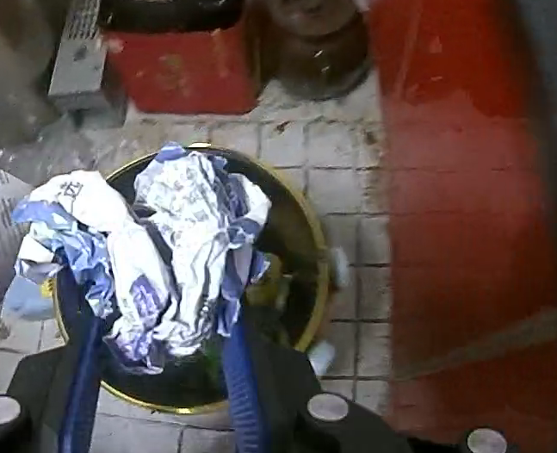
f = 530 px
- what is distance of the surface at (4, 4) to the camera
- Approx. 0.79m.
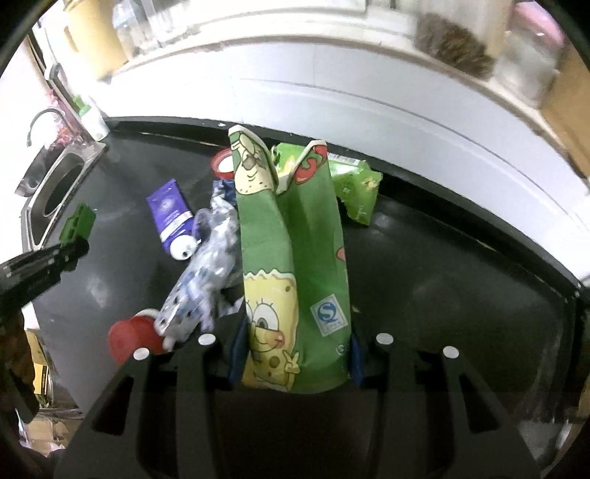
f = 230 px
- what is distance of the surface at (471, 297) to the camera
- Approx. 0.20m.
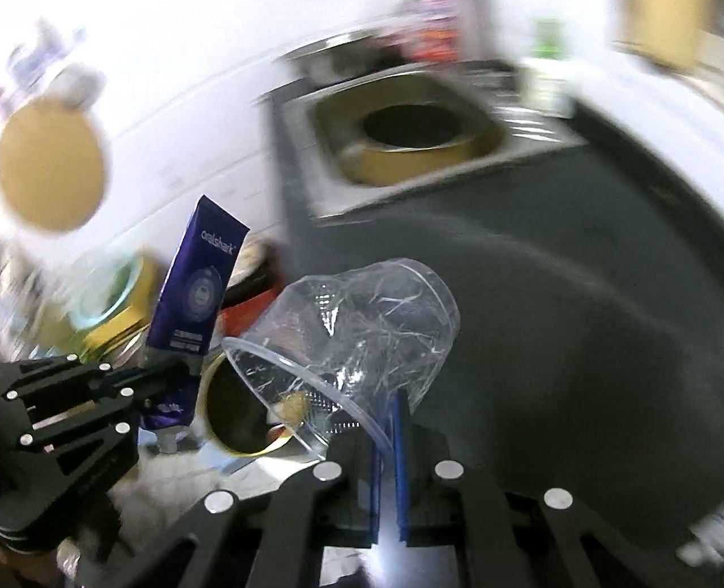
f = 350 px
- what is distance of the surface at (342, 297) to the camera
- Approx. 0.14m.
